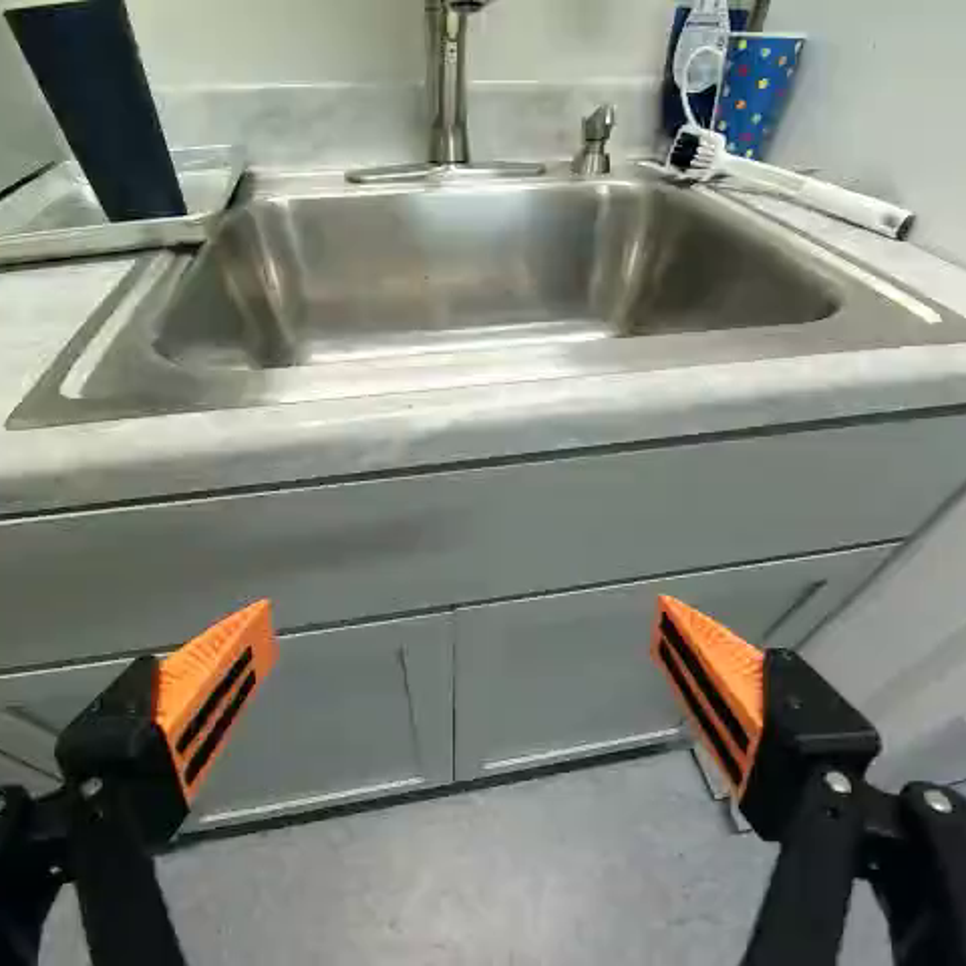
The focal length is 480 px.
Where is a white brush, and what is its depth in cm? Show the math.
Pixel: (697, 155)
Edges: (675, 143), (905, 237)
Span in the image = √((905 - 675)² + (237 - 143)²) = 248 px
Actual span ≈ 27.7 cm
Depth = focal length · actual span / span in the image = 480 · 27.7 / 248 = 53.6 cm
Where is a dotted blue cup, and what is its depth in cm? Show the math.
Pixel: (759, 71)
Edges: (723, 83), (788, 99)
Span in the image = √((788 - 723)² + (99 - 83)²) = 67 px
Actual span ≈ 7.9 cm
Depth = focal length · actual span / span in the image = 480 · 7.9 / 67 = 56.6 cm
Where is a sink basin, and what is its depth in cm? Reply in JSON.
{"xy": [331, 290], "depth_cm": 65.0}
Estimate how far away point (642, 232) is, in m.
0.626
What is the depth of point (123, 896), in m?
0.085
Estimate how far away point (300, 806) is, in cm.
79.1
